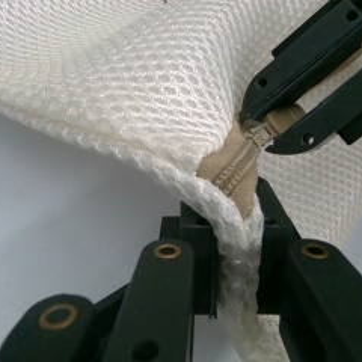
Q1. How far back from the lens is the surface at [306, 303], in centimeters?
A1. Somewhere near 5.7 cm.

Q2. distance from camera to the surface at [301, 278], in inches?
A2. Maybe 2.4 in.

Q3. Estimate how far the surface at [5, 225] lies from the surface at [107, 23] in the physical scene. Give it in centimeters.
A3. roughly 10.5 cm

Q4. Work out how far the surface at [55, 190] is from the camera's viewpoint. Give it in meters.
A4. That's 0.117 m.

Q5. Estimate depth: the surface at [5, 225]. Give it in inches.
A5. Estimated at 4.2 in.

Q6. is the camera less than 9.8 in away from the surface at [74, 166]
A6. Yes.

